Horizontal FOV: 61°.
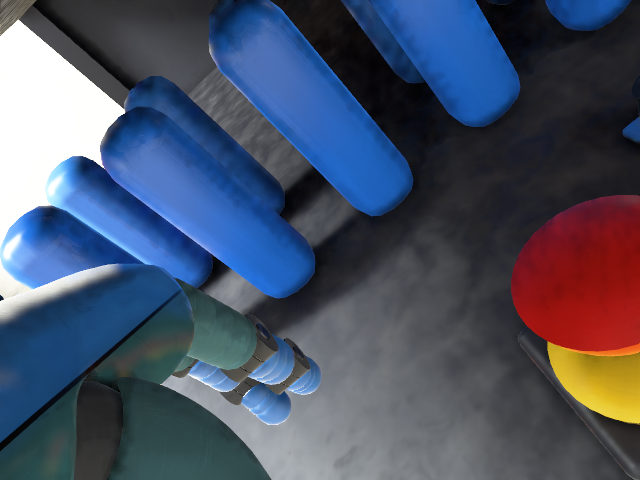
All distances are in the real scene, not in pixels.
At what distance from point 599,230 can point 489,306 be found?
0.553 ft

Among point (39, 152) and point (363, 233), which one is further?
point (39, 152)

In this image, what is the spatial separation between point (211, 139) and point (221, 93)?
0.69 m

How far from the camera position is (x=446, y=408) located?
440 millimetres

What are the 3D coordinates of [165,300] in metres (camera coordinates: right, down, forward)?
(-0.034, 0.013, 0.118)

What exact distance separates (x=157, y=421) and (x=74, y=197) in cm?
67.2

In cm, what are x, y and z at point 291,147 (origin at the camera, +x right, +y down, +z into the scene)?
(-4.7, -15.4, 90.6)

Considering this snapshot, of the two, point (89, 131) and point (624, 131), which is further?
point (89, 131)

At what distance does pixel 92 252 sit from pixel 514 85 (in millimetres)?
472

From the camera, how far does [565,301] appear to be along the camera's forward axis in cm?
30.3

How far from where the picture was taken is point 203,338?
146 millimetres

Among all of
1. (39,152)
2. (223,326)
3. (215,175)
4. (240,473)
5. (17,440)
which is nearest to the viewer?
(17,440)

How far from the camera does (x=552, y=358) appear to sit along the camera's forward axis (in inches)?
14.92

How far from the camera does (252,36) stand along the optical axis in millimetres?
476

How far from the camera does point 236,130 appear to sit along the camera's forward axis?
1.12 m

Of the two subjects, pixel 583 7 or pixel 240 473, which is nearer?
pixel 240 473

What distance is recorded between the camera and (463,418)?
42.5 centimetres

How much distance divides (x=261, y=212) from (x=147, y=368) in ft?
1.60

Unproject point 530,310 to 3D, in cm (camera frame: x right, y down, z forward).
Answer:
(12.3, 4.1, 31.8)

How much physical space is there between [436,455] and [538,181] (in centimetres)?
26.9

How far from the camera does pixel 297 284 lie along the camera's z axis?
0.63m

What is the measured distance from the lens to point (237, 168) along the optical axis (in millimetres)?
724

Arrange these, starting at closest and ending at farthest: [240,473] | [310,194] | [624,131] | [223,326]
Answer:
1. [240,473]
2. [223,326]
3. [624,131]
4. [310,194]
